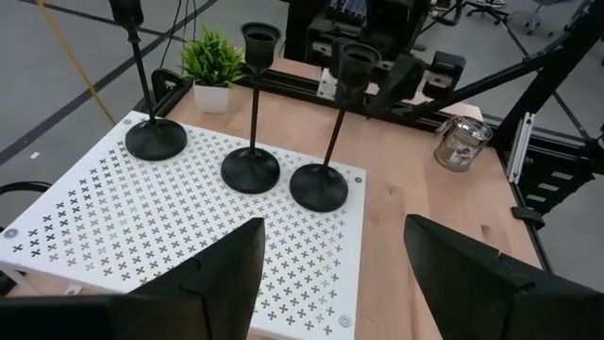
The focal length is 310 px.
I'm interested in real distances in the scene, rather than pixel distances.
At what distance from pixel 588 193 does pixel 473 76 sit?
147.5 cm

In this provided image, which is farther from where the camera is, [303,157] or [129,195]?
[303,157]

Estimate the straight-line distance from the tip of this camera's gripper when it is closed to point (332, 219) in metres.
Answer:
0.224

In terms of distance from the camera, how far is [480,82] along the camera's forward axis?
0.632m

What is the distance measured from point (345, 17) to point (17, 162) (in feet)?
5.594

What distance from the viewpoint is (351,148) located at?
0.637m

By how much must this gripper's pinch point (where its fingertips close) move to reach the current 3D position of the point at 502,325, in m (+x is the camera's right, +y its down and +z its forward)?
(0.030, 0.011, -0.049)

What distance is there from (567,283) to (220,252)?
7.5cm

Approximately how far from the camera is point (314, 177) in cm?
34.4

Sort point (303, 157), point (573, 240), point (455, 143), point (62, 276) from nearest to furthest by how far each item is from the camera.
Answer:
1. point (62, 276)
2. point (303, 157)
3. point (455, 143)
4. point (573, 240)

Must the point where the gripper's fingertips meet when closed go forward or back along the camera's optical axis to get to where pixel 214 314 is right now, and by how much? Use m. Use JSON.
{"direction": "back", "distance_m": 0.046}

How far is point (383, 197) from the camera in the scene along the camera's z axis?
555mm

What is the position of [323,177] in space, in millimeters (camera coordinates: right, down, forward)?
(21, 4, 344)

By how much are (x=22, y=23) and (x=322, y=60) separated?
3.175m

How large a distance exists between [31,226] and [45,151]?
1716 millimetres

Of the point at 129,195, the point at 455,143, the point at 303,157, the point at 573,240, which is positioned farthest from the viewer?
the point at 573,240

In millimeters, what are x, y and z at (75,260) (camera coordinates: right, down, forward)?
(-197, 74, 259)

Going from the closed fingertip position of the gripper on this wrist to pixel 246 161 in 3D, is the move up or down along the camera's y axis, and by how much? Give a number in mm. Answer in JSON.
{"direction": "up", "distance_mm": 32}

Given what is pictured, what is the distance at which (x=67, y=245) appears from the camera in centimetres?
26.7

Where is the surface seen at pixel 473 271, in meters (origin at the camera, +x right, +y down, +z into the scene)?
(0.038, 0.022, 0.069)

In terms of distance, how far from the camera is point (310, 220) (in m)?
0.326

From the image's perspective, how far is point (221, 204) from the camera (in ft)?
1.056

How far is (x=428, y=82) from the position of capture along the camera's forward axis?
1.152 feet

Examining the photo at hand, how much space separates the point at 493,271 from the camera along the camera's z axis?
0.064 m

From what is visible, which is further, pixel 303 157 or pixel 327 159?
pixel 303 157

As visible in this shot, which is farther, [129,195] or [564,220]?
[564,220]

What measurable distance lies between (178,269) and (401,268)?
44.6 cm
